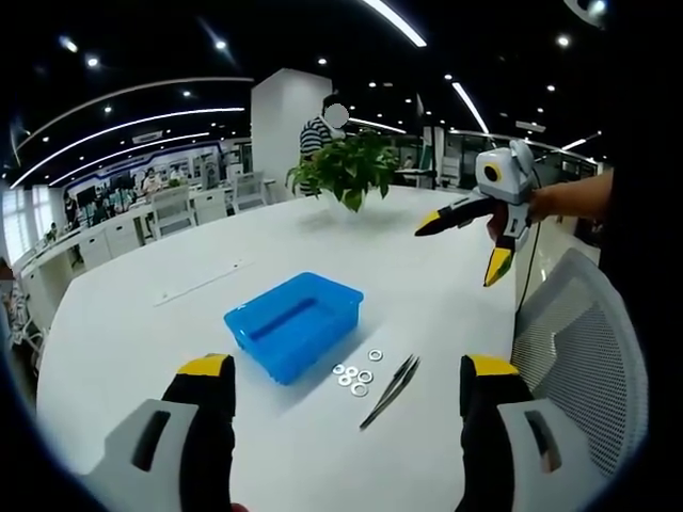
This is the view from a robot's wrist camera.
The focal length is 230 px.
Prompt: Distance, the spot at pixel (320, 83) to the spot at pixel (237, 145) in m?
Response: 3.08 metres

Prompt: Find the real distance, not the image one, between the spot at pixel (394, 131) and the spot at pixel (397, 266). Measure in m.
Response: 5.50 metres

Prompt: Distance from the spot at pixel (270, 396) to the spot at pixel (163, 198) in m?
Response: 2.39 metres

Prompt: What's the camera depth reading for the spot at pixel (320, 83) in m?
Response: 2.95 metres

Prompt: How far into the scene is the spot at pixel (237, 145), counting from the camera in m?
Response: 4.87 metres

